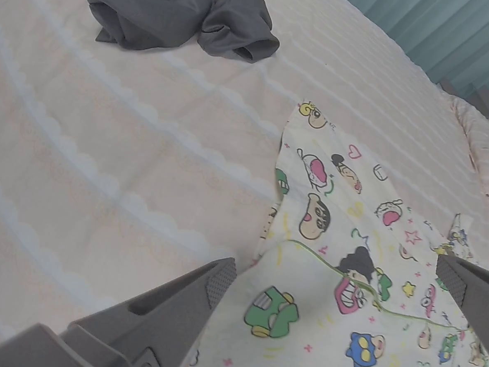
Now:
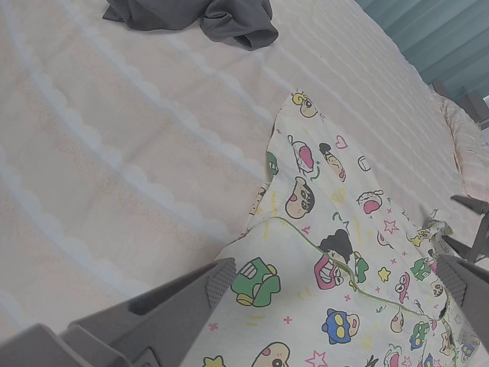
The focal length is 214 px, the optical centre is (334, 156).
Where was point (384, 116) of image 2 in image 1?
[395, 120]
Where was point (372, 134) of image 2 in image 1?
[385, 140]
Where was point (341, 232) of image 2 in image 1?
[361, 250]
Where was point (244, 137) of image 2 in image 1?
[250, 154]
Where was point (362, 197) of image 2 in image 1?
[381, 209]
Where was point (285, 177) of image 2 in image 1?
[297, 195]
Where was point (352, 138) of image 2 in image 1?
[366, 147]
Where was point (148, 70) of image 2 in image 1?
[144, 90]
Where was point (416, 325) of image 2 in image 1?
[444, 338]
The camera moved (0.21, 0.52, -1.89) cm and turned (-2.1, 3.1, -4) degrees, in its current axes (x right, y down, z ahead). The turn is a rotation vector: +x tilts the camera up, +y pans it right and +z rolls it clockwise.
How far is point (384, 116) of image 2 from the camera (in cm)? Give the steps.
Match in image 1: (395, 120)
Lens distortion: small
Corrected for the turn = (395, 120) rotated by (2.1, -3.1, 4) degrees = (386, 116)
Parallax in x = 386 - 384 = 2 px, too small to triangulate
Depth: about 52.4 cm
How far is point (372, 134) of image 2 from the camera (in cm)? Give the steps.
Match in image 1: (385, 140)
Lens distortion: small
Corrected for the turn = (385, 140) rotated by (2.1, -3.1, 4) degrees = (374, 135)
Parallax in x = 374 - 372 = 2 px, too small to triangulate
Depth: about 44.0 cm
